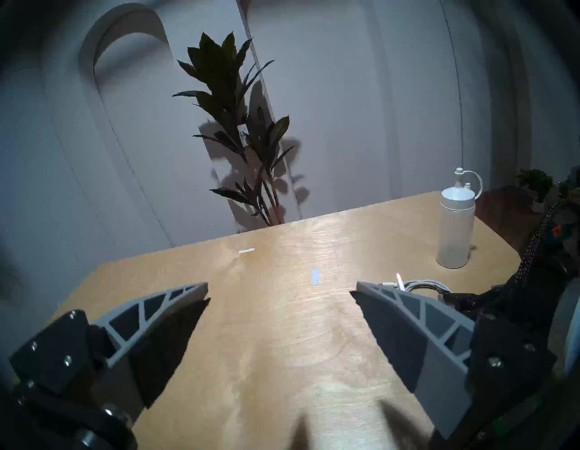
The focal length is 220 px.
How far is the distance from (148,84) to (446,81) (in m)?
2.099

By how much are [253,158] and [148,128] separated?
927mm

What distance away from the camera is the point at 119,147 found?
5.376 ft

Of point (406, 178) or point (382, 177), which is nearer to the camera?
point (406, 178)

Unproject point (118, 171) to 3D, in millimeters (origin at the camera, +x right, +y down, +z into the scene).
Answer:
(-1337, -414, 1610)

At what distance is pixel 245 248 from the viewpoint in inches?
22.72

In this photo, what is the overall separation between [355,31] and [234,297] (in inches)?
70.05

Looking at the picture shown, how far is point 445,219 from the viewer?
1.003ft

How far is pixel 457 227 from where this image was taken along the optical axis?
297 millimetres

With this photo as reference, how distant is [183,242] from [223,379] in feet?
6.579

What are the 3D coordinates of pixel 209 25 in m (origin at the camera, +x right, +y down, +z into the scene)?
(-0.462, -1.211, 1.141)

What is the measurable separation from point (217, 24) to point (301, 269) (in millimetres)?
1542

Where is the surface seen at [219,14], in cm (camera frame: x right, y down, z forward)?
(-39.9, -126.3, 111.3)

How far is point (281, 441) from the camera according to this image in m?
0.199

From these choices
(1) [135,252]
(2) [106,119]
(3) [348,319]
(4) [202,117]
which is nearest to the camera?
(3) [348,319]

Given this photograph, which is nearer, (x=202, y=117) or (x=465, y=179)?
(x=202, y=117)

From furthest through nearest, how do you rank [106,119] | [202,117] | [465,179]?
[465,179] → [106,119] → [202,117]

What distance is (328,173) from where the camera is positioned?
1.769 metres

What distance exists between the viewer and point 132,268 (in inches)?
26.46

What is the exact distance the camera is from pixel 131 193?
1714mm

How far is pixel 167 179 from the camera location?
178.3 cm

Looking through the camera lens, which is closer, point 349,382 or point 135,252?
point 349,382

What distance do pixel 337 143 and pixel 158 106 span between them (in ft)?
4.566
